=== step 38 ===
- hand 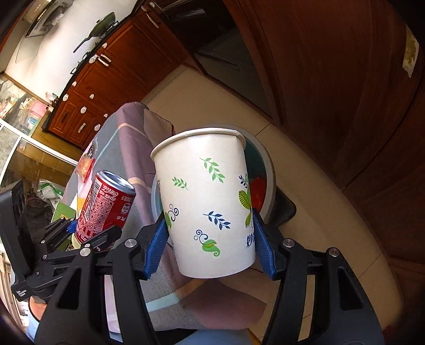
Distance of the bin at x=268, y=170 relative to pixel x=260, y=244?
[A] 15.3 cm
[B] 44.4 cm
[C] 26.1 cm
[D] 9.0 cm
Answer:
A
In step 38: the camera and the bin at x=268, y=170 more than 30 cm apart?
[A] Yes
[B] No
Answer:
B
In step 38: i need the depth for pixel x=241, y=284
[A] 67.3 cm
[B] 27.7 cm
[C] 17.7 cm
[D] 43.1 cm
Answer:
B
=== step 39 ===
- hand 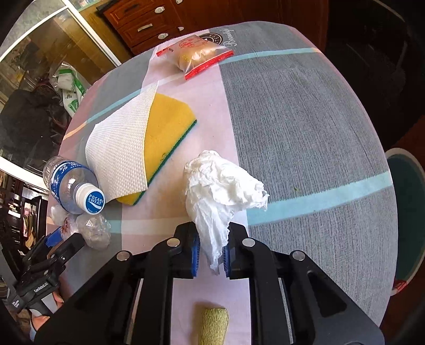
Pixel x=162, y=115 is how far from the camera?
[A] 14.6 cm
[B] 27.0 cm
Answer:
A
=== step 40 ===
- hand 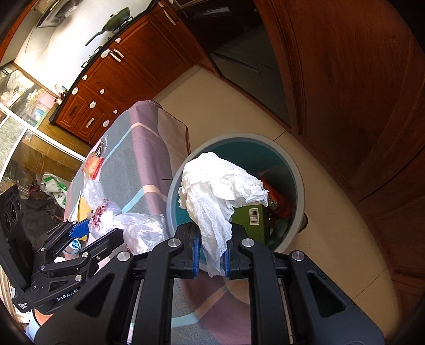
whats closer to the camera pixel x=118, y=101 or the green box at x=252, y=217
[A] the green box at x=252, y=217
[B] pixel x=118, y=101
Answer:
A
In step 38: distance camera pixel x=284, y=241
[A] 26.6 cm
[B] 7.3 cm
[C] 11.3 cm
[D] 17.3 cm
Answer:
B
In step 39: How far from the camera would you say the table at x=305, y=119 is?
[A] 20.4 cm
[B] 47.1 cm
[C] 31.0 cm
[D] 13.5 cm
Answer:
D
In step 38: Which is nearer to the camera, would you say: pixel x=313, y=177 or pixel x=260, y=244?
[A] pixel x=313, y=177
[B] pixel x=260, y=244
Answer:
B
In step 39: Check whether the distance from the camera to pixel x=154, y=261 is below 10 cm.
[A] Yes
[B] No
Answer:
A
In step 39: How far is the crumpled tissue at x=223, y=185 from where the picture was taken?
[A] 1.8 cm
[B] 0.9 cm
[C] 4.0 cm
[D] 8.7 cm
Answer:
D
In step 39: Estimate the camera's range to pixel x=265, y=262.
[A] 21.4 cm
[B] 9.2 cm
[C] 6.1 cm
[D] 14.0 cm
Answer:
C
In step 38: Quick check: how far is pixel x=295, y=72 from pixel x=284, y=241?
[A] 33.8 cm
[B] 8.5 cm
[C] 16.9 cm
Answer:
A
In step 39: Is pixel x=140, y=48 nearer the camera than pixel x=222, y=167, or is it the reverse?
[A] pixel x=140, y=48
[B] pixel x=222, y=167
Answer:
B
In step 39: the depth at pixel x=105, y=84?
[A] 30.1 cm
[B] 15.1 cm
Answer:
A
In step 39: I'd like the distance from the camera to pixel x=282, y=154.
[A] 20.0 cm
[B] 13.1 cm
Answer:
B
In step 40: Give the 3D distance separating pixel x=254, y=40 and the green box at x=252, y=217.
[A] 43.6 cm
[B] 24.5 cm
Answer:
A
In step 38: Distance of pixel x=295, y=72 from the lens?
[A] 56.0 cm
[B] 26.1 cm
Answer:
B
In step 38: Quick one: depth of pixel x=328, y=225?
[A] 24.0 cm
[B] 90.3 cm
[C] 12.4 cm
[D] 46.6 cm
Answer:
D
